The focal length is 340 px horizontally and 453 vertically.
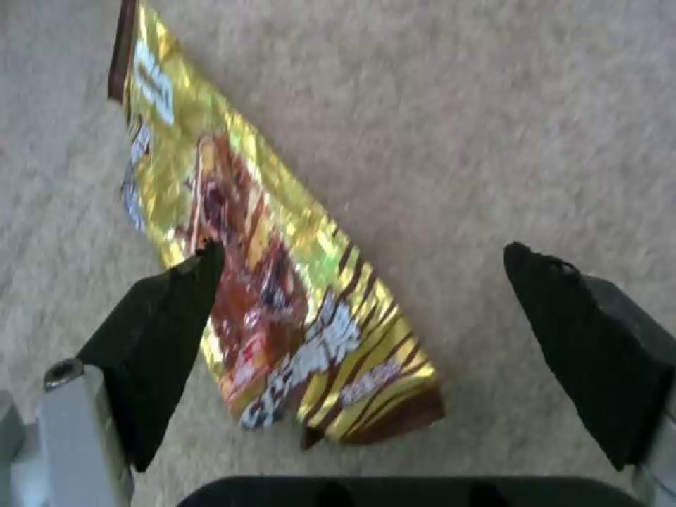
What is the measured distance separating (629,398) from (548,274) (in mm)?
30

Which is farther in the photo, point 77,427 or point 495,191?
point 495,191

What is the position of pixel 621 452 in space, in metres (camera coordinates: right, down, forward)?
(0.064, 0.033, 0.078)

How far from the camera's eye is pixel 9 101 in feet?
0.74

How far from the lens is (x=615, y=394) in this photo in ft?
0.26

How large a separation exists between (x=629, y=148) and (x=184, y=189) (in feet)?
0.59

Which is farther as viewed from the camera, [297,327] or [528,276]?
[297,327]

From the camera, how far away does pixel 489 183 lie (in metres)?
0.13

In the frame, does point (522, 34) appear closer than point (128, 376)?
No

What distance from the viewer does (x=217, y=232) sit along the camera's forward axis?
0.15 metres

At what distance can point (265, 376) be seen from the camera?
132 millimetres

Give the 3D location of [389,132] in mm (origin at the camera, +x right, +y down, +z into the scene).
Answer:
(21, -40, 149)

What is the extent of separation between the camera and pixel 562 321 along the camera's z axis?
9.4 cm

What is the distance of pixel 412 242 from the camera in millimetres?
138

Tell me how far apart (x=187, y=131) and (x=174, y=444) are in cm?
10.7

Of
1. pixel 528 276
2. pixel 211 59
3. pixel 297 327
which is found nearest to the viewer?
pixel 528 276

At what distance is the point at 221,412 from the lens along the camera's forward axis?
0.472 ft

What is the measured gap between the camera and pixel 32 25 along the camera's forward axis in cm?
23.6

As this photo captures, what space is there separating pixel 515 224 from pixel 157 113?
0.556ft

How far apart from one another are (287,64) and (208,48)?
0.05 metres

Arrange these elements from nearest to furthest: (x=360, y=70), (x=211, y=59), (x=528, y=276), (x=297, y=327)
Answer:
(x=528, y=276) → (x=297, y=327) → (x=360, y=70) → (x=211, y=59)

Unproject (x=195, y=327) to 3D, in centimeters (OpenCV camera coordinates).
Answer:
(-4.3, 1.6, 10.2)

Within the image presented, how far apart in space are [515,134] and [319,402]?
0.354 ft
